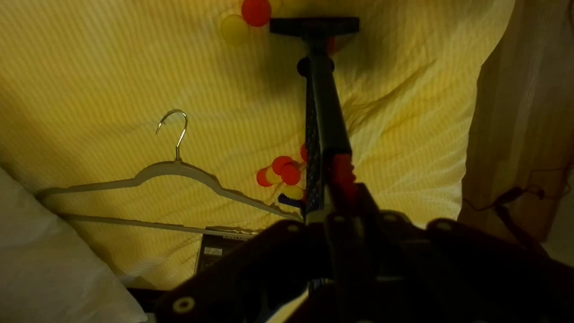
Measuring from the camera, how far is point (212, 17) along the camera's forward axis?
35.3 cm

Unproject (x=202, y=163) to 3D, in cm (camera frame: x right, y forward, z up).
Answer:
(-12.4, 47.0, 0.0)

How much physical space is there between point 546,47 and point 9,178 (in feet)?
5.39

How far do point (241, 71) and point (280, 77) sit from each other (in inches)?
1.89

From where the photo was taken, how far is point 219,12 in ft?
1.15

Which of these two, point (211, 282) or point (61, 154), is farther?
point (61, 154)

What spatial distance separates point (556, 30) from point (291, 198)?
1327 mm

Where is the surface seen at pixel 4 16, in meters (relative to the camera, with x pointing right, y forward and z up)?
(-0.282, 0.328, 0.146)

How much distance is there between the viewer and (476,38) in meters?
0.40

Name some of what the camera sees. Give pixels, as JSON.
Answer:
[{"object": "clothes hanger", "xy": [177, 168]}, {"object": "rack", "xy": [310, 132]}]

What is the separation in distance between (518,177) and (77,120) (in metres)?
1.92

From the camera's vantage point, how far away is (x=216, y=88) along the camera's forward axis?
0.40 metres

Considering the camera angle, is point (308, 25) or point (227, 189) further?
point (227, 189)

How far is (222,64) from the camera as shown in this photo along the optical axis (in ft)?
1.26

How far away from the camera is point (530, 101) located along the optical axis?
1397mm

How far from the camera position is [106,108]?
0.40 metres

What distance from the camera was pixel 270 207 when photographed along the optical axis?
524 millimetres

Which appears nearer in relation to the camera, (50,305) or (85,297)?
(50,305)
